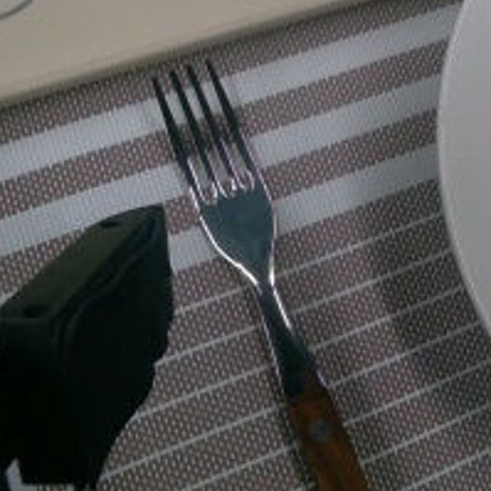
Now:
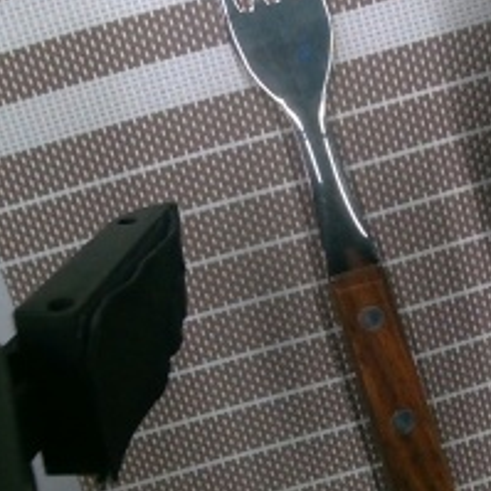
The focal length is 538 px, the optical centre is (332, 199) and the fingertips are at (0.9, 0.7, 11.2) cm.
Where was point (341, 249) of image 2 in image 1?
[295, 374]
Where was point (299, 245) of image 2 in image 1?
[261, 376]
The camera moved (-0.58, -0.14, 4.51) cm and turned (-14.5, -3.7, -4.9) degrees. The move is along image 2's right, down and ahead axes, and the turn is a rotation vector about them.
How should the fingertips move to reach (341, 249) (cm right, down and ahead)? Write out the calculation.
Match in image 1: (295, 374)
Lens distortion: small
Corrected for the turn = (295, 374) rotated by (14.5, 3.7, 4.9) degrees = (322, 230)
Disparity in x = 322 - 341 = -19 px
Pixels from centre = 322 - 332 = -10 px
Depth = (focal length * move right - pixels from centre * move ahead) / disparity = (538 * (-0.58) - (-10) * 4.51) / (-19) = (-312.04 - (-45.1)) / (-19) = -266.94 / (-19) = 14.0 cm
Right of the camera = (x - centre x) * depth / focal length = (341 - 332) * 14.0 / 538 = 0.2 cm
Down from the camera = (y - centre y) * depth / focal length = (249 - 199) * 14.0 / 538 = 1.3 cm
From the fingertips = (right, down, depth) - fingertips = (0.2, 1.3, 14.0) - (0.9, 0.7, 11.2) = (-0.7, 0.6, 2.8) cm
If I closed now, would that point be between the fingertips? no
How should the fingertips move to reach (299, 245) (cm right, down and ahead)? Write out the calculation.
Match in image 1: (261, 376)
Lens distortion: small, but there's too little parallax to triangulate reliably
Depth by eye ~ 13.3 cm
Right of the camera = (x - centre x) * depth / focal length = (299 - 332) * 13.3 / 538 = -0.8 cm
Down from the camera = (y - centre y) * depth / focal length = (245 - 199) * 13.3 / 538 = 1.1 cm
From the fingertips = (right, down, depth) - fingertips = (-0.8, 1.1, 13.3) - (0.9, 0.7, 11.2) = (-1.7, 0.4, 2.1) cm
If I closed now, would that point be between the fingertips? no
